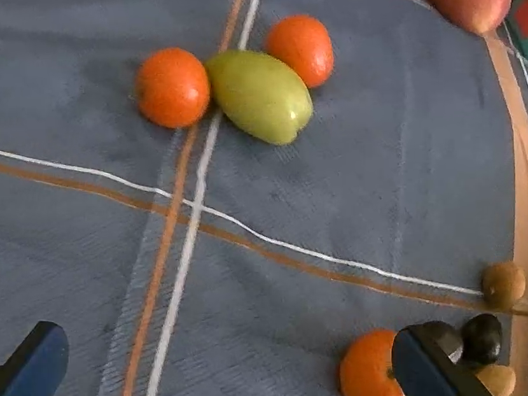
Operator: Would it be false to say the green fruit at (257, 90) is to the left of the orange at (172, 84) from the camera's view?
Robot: Yes.
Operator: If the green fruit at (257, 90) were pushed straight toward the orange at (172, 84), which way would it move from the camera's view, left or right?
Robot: Left.
